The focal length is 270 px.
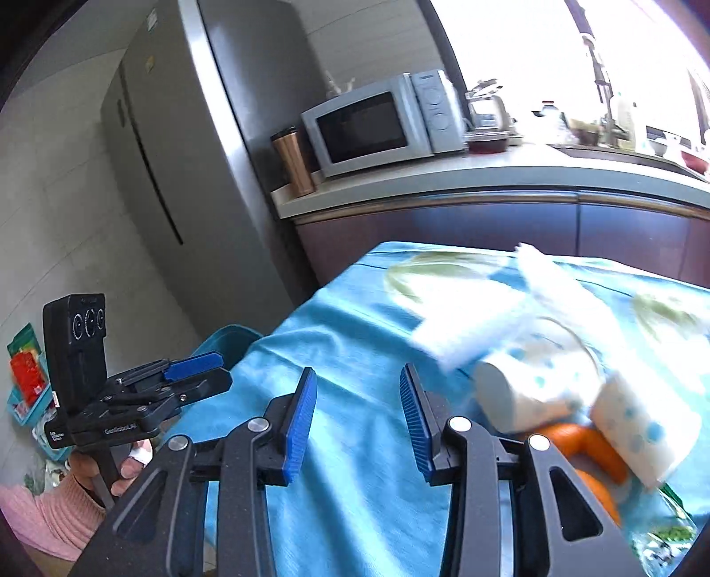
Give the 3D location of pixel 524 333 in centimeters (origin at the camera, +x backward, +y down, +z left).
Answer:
(-16.4, 1.8, -11.7)

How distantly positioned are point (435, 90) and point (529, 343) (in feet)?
2.315

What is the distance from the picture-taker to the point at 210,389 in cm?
16.3

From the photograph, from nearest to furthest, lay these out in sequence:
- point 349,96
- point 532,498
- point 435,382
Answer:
point 532,498
point 435,382
point 349,96

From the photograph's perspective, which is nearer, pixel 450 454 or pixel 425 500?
pixel 450 454

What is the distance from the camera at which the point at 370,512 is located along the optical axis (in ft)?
0.461

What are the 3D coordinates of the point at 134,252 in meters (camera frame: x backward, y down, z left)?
(-1.082, -0.296, 1.194)

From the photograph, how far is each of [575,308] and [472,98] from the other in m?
0.962

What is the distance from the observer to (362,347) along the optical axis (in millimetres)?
275

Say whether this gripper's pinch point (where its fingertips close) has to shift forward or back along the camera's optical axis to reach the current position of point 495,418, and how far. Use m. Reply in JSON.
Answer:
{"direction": "forward", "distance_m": 0.027}

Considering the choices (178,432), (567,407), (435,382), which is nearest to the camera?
(567,407)

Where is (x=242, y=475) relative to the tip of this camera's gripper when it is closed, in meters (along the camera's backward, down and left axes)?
(0.074, 0.006, 0.030)

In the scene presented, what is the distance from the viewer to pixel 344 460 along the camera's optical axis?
0.177 metres

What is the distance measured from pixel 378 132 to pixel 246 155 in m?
0.379

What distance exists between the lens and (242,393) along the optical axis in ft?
0.867

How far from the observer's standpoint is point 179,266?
1.060 meters

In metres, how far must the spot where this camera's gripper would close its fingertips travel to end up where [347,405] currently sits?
0.103

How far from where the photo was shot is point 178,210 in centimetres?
80.6

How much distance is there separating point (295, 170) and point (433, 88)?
449 mm

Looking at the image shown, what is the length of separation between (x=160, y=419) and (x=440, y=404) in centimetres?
15.3

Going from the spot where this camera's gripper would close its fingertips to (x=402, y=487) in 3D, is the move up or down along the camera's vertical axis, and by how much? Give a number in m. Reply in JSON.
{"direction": "down", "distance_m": 0.082}

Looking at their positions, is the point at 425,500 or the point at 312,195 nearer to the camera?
the point at 425,500

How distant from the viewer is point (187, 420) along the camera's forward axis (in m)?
0.253

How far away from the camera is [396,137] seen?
0.643 meters

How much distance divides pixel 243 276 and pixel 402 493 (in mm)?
858

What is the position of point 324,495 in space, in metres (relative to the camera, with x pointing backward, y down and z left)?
(-0.156, 0.131, 0.023)
